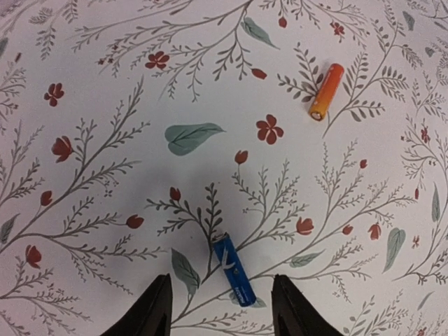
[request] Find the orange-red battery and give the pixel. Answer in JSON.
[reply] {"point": [327, 92]}
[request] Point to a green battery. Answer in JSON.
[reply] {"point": null}
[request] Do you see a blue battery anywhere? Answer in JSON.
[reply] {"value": true}
